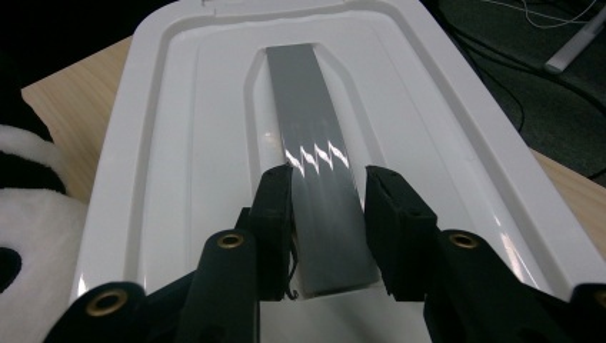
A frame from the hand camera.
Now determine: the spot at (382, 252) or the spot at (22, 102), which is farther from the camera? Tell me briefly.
the spot at (22, 102)
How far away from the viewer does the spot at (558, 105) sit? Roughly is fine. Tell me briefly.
Looks like 120 centimeters.
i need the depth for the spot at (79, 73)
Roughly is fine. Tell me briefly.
Depth: 35 centimeters.
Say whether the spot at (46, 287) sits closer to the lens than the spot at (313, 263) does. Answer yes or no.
no
